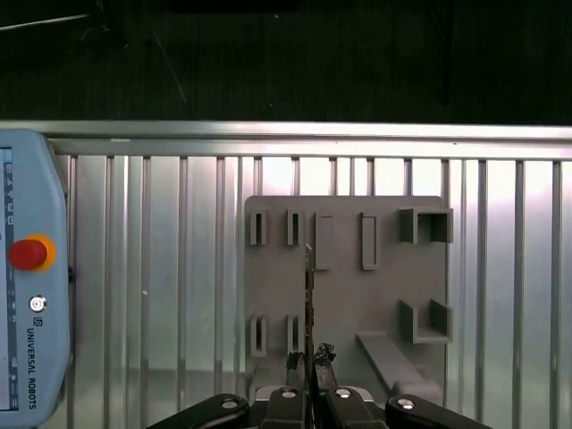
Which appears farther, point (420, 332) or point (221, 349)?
point (221, 349)

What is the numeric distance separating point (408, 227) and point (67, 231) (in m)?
0.337

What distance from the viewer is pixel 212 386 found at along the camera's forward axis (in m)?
0.374

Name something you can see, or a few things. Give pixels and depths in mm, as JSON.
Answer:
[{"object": "fixture", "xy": [349, 269], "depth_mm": 366}]

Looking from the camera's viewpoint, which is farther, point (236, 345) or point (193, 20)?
point (193, 20)

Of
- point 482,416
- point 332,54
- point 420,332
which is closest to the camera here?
point 420,332

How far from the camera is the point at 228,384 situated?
1.228 feet

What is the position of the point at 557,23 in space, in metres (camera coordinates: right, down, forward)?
(0.904, -0.649, 1.165)

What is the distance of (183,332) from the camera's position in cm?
37.5

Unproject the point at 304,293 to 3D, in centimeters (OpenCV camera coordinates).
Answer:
(2.0, 7.7, 36.6)

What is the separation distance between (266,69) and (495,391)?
107.2cm

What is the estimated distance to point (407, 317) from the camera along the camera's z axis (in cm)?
34.4

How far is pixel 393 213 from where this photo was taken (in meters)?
0.366

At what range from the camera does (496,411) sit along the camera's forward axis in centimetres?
37.1

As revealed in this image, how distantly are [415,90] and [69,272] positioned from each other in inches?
44.44

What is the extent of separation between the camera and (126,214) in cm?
37.5

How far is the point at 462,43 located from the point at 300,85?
1.820 feet

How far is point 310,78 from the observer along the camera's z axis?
1.155 m
